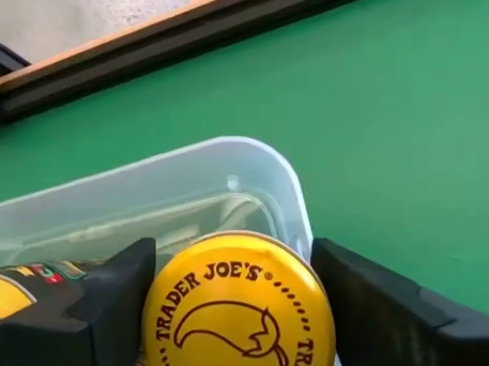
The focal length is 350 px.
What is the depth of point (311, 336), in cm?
7.5
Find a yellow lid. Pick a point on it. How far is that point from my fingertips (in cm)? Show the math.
Where the fingertips would meet: at (225, 256), depth ≈ 11.0 cm
Yellow lid: at (239, 317), depth ≈ 7.7 cm
Ahead = object depth - fingertip depth = 7.7 - 11.0 = -3.3 cm
Right of the fingertips ≈ 0.0 cm
Down from the fingertips ≈ 0.8 cm
Straight-line distance = sqrt(ahead^2 + right^2 + down^2) = sqrt((-3.3)^2 + 0.0^2 + 0.8^2) = 3.4 cm
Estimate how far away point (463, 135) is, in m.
0.176
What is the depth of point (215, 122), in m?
0.203
